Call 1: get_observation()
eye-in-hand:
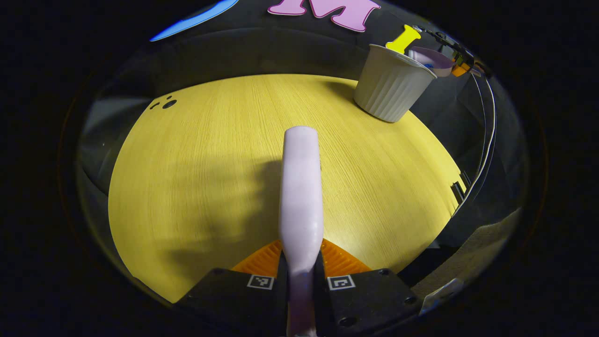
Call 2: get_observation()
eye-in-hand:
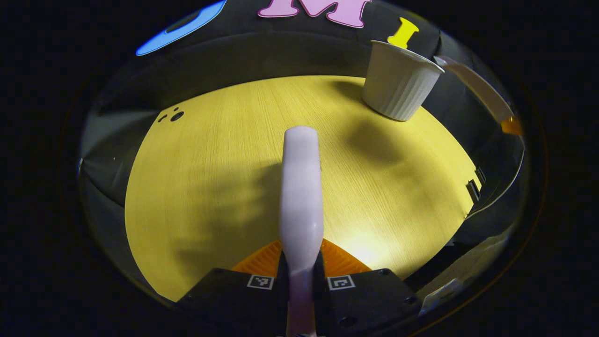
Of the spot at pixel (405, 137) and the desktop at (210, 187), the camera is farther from the spot at pixel (405, 137).
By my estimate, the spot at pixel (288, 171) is 12.4 centimetres from the camera.
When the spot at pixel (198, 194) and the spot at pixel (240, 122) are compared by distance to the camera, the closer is the spot at pixel (198, 194).
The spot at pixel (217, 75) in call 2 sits 32.7 centimetres from the camera.
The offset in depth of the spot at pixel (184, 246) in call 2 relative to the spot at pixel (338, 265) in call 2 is 6.4 centimetres.
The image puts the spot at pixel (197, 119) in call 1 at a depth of 25.3 centimetres.
